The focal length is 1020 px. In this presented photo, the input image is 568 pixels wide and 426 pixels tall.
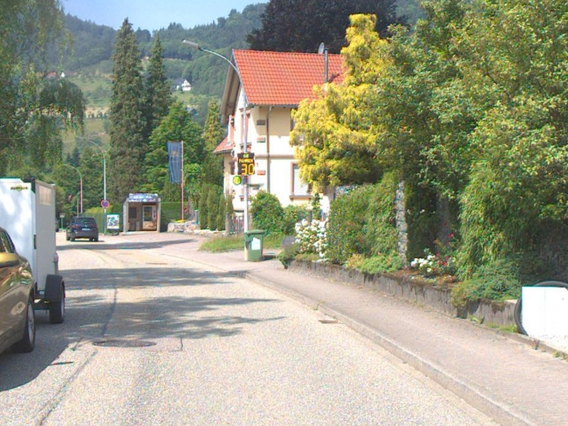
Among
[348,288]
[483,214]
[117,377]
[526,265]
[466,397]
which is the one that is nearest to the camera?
[466,397]

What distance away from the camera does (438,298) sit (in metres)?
16.0

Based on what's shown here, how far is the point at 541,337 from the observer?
37.9 feet

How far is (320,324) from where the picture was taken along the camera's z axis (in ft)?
50.5

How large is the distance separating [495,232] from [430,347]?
145 inches

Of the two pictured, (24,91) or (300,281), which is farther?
(24,91)

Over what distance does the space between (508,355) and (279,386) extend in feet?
8.88

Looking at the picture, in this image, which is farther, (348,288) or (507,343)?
(348,288)

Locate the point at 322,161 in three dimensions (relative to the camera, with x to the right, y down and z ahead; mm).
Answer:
(1035, -1313, 27499)

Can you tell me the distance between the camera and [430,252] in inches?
714

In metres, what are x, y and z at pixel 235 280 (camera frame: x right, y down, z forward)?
(-1.26, 1.66, 26.21)

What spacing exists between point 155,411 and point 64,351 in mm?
4085

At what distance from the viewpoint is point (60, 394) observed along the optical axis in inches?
355

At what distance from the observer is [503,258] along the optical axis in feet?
46.8

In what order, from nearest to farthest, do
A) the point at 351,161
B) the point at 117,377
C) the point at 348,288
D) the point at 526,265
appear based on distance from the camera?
the point at 117,377
the point at 526,265
the point at 348,288
the point at 351,161

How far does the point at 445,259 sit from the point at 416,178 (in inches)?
102

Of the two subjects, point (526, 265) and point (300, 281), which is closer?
point (526, 265)

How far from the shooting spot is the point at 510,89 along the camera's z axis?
12904 mm

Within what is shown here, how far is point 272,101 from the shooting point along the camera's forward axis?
2474 inches

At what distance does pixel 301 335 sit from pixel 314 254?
1340 cm

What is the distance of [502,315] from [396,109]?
560 cm

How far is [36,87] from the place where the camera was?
48.6 metres

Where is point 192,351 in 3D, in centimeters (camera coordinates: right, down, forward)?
(-110, 158, 1218)
